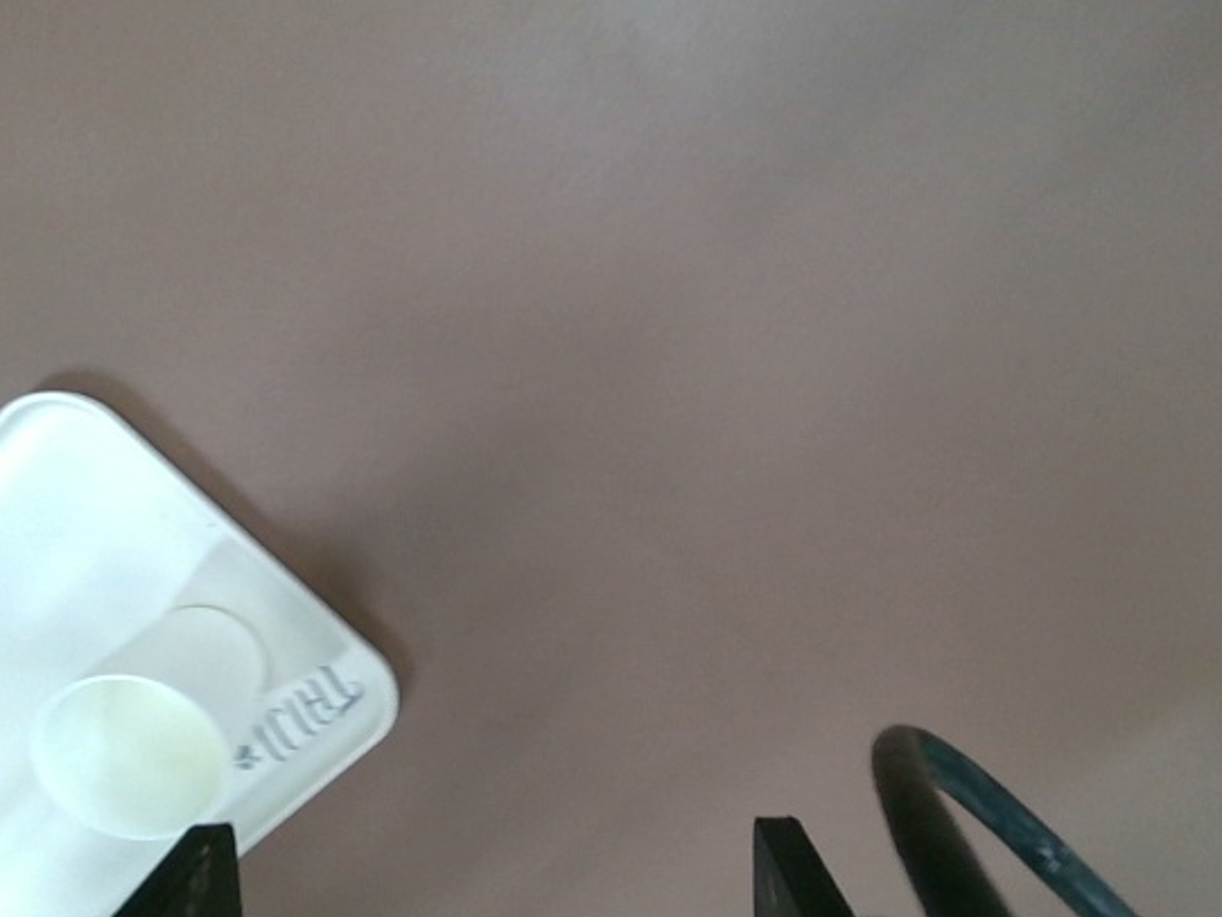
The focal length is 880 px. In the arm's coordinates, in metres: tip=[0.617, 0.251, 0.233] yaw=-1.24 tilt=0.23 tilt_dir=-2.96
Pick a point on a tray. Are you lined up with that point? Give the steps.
Tray: pixel (48, 536)
Where the gripper would land: (540, 468)
Offset right in the picture ≈ -0.223 m
Offset up in the picture ≈ -0.031 m
Picture right, in the arm's axes = (cos(yaw), sin(yaw)) = (cos(-1.24), sin(-1.24)) = (0.325, -0.946)
Picture up, in the arm's axes = (-sin(yaw), cos(yaw)) = (0.946, 0.325)
Move = offset right × picture right + offset up × picture up = -0.223 × (0.325, -0.946) + (-0.031) × (0.946, 0.325) = (-0.102, 0.201) m
New position = tip + move = (0.617, 0.251) + (-0.102, 0.201) = (0.515, 0.452) m
Length of the move = √((-0.102)² + 0.201²) = 0.225 m
Lined up (within 0.02 m)? 0.225 ≥ 0.02, so no
